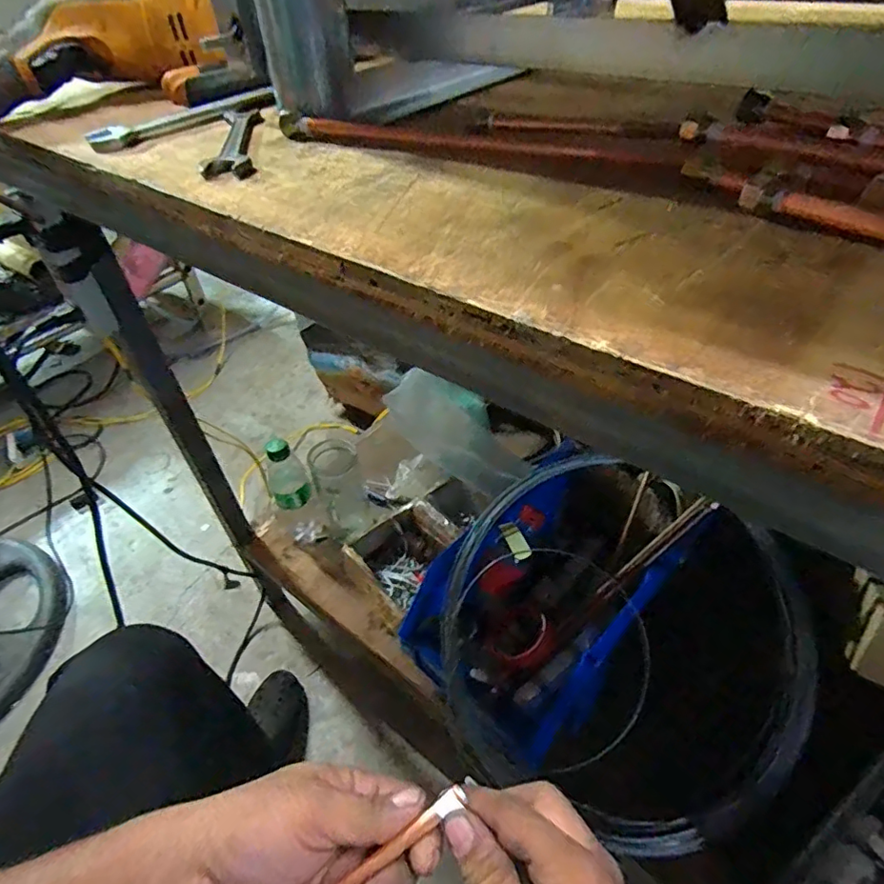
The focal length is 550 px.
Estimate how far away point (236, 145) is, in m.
0.34
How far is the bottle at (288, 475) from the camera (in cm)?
79.3
